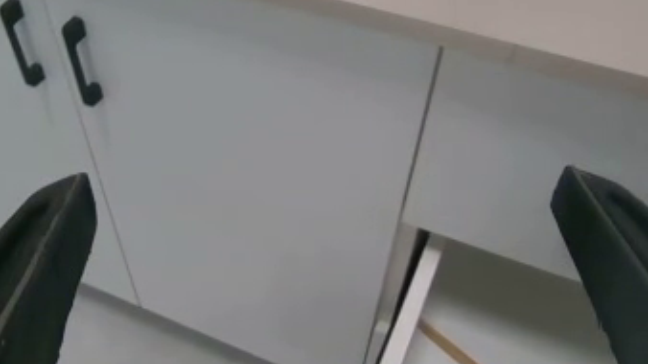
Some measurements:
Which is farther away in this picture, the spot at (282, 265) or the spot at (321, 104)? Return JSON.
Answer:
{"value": "spot at (282, 265)"}
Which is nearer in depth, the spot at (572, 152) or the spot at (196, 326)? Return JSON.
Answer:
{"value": "spot at (572, 152)"}
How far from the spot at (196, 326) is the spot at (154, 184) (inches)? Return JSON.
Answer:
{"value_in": 11.7}
